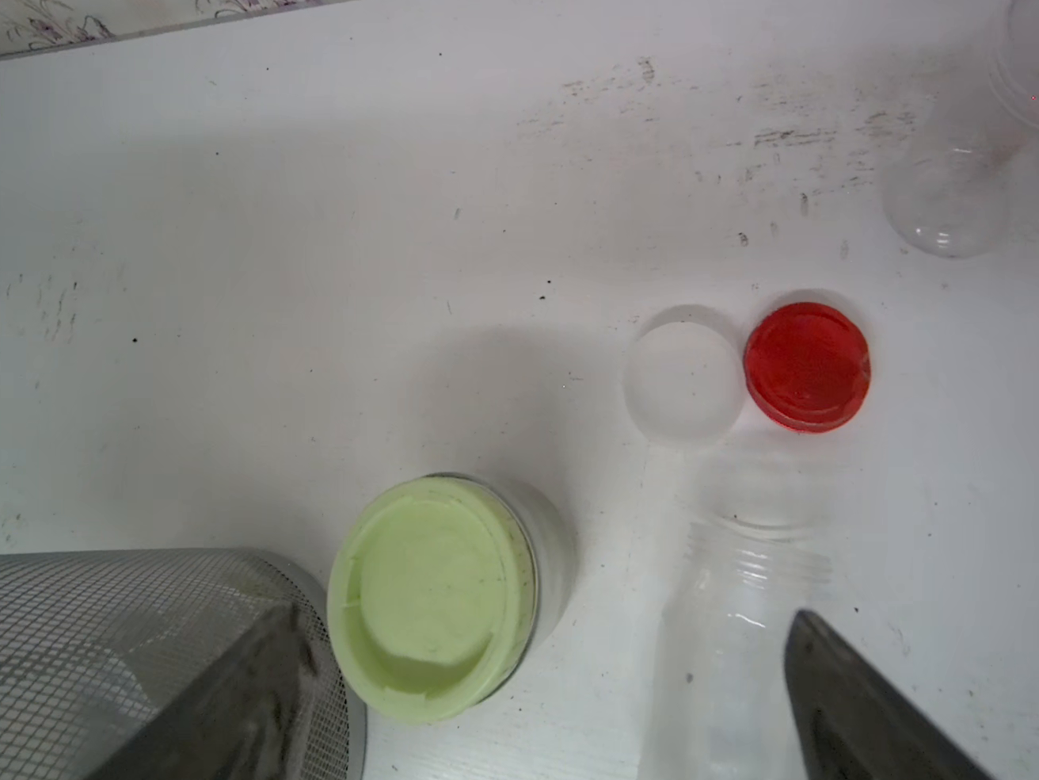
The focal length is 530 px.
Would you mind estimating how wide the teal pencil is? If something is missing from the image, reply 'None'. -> None
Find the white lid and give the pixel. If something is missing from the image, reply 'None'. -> 681,373
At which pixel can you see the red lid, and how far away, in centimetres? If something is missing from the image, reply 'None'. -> 806,367, 28.1 centimeters
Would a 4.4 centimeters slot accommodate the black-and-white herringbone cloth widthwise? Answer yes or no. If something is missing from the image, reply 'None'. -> None
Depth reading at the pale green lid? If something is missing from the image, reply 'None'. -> 20.6 centimeters or so.
